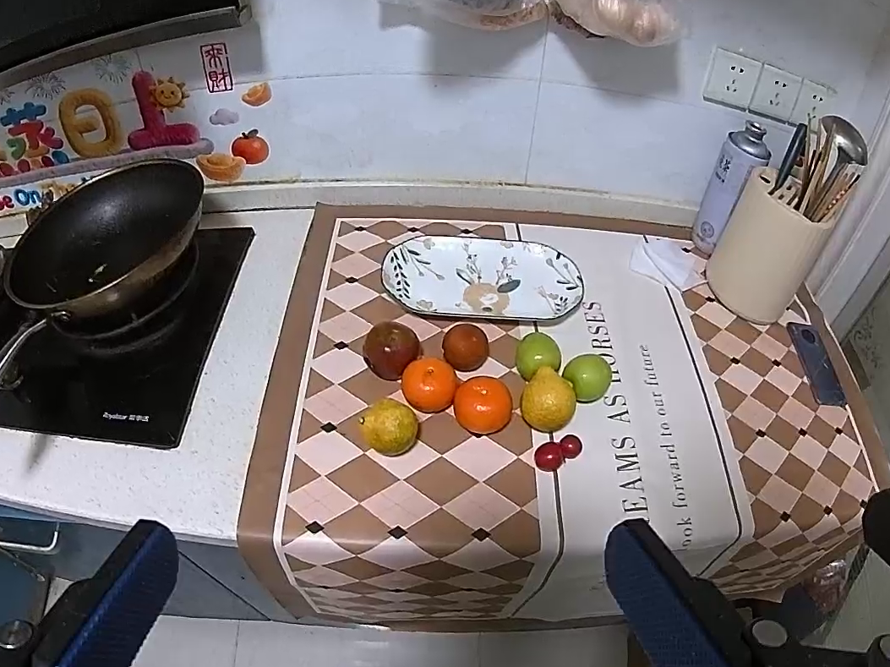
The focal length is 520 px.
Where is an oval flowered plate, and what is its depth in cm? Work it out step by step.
Position in the image: (435, 276)
Edge pixels: (382, 272), (582, 284)
Apparent span = √((582 − 382)² + (284 − 272)²) = 200 px
Real span ≈ 27.9 cm
Distance from the camera = focal length × real span / apparent span = 520 × 27.9 / 200 = 72.5 cm
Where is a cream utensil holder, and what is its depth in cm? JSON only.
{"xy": [768, 248], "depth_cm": 56.9}
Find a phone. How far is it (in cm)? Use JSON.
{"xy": [806, 341], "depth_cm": 62.8}
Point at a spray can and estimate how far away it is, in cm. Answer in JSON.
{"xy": [740, 154], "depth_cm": 60.4}
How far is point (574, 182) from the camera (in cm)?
77.8
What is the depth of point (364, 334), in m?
0.661
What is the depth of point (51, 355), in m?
0.648
